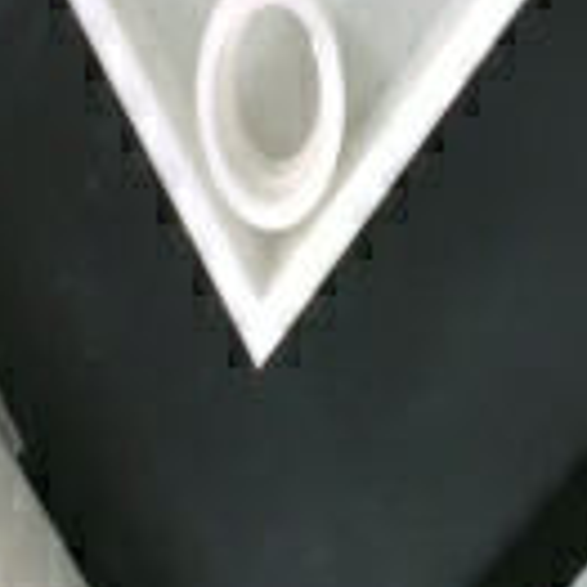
Query: Is point (x=248, y=2) nearer to the camera than the round socket located at (x=271, y=91), or the other way round?
A. point (x=248, y=2)
B. the round socket located at (x=271, y=91)
Result: A
Query: How far is point (x=333, y=499) from me, looking through this camera?
A. 8.0 inches
B. 30.6 inches
C. 59.9 inches
D. 15.6 inches
Result: A
Query: What's the camera's distance to point (x=454, y=2)?
A. 6.8 inches
B. 20.1 inches
C. 34.6 inches
D. 11.7 inches
Result: A
